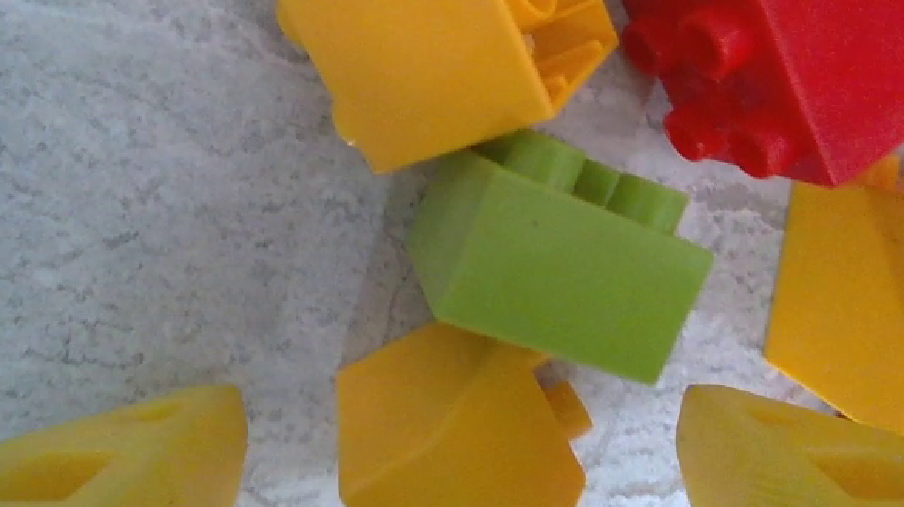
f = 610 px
gripper centering move for the green brick (millimeters; positive means right and up) ... [10, 35]
